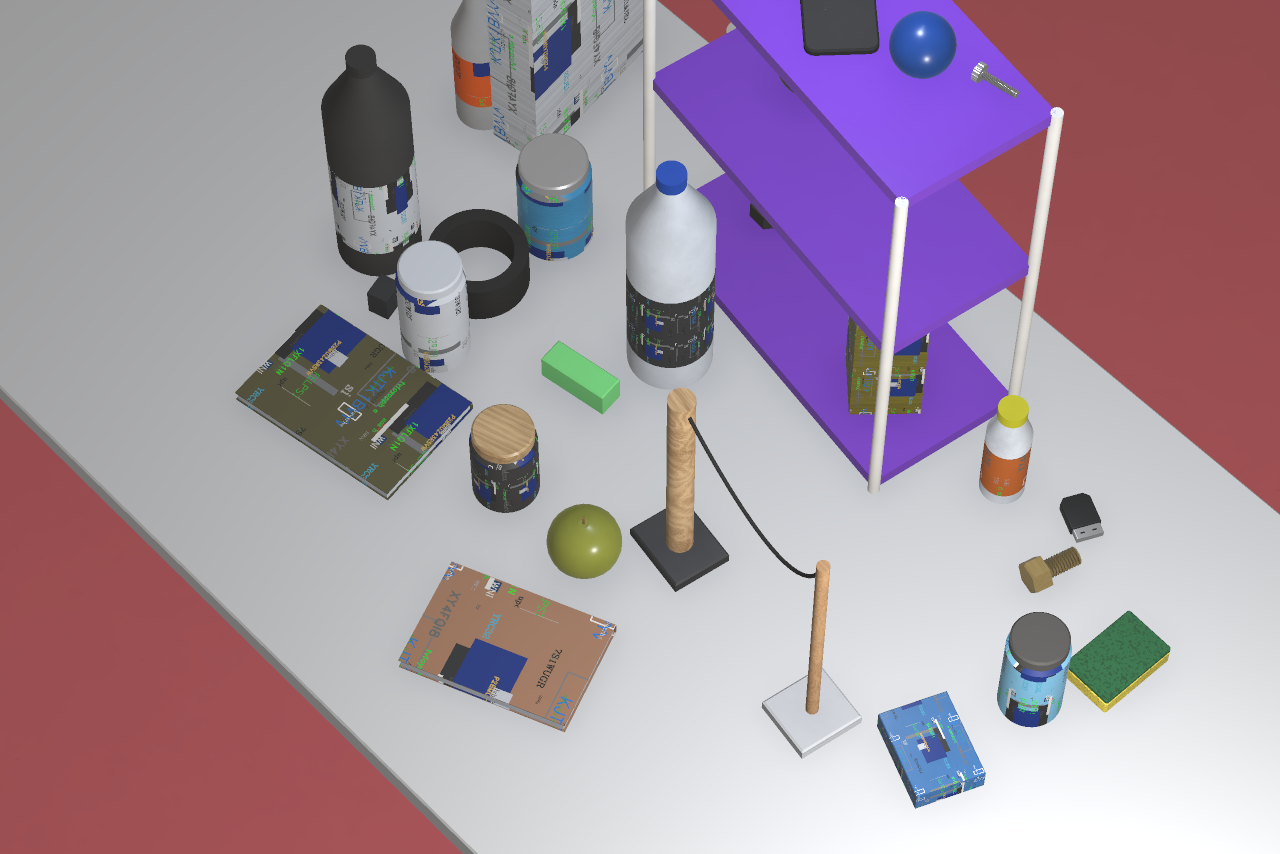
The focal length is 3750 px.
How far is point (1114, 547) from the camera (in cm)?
370.0
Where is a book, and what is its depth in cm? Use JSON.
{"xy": [354, 401], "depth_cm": 377.7}
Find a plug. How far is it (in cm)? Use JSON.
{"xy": [1081, 517], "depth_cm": 370.4}
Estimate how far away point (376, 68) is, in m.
3.65
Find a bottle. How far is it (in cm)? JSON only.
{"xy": [1006, 452], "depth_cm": 364.5}
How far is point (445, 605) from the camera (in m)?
3.65
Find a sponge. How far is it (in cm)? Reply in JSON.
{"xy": [1117, 661], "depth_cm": 360.3}
